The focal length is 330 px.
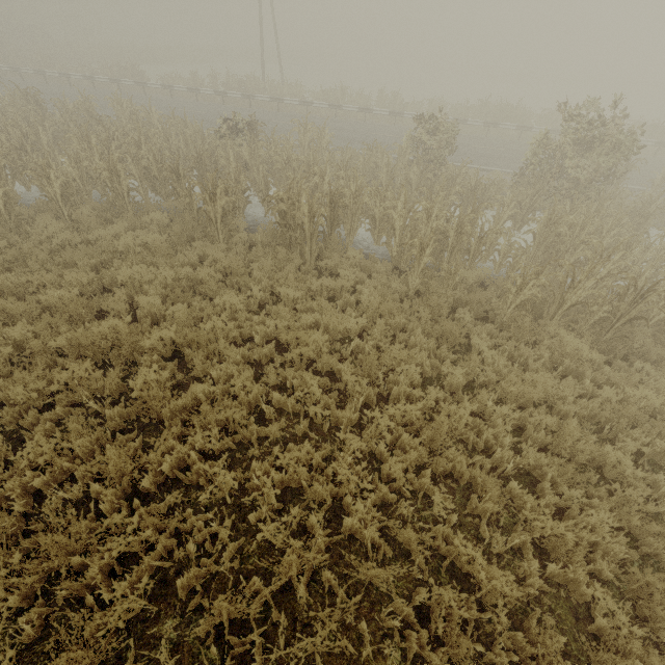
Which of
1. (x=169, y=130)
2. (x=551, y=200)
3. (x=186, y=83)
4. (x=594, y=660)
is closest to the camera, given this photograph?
(x=594, y=660)

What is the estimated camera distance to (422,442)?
4.95m

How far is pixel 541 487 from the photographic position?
186 inches

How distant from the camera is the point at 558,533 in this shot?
4000mm

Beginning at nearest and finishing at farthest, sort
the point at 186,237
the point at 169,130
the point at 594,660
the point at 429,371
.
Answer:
the point at 594,660, the point at 429,371, the point at 186,237, the point at 169,130

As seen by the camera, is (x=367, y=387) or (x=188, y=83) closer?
(x=367, y=387)

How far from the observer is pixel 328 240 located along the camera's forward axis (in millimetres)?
9273

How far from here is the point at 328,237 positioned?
905cm

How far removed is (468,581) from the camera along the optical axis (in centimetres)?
394

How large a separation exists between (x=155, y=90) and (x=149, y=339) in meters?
28.8

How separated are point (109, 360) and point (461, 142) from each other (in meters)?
20.5

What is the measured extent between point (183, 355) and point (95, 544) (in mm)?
3189

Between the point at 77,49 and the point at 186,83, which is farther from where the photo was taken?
the point at 77,49

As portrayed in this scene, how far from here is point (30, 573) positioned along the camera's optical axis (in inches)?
143

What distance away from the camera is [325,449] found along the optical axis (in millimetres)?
4992

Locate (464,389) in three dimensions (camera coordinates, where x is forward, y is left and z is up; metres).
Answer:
(6.12, -2.44, -1.04)

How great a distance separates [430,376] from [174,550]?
15.6ft

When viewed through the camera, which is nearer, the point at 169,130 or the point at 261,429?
the point at 261,429

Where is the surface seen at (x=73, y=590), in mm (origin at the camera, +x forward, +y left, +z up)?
(3451, 2691, -2680)
